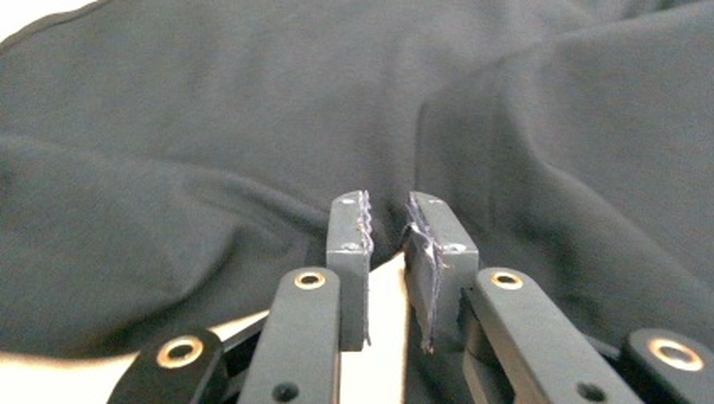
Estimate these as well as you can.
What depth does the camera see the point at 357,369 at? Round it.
8 cm
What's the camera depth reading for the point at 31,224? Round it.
10 cm
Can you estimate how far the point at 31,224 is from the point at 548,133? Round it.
17 cm
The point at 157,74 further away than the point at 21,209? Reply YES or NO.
YES
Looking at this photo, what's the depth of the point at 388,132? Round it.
13 cm
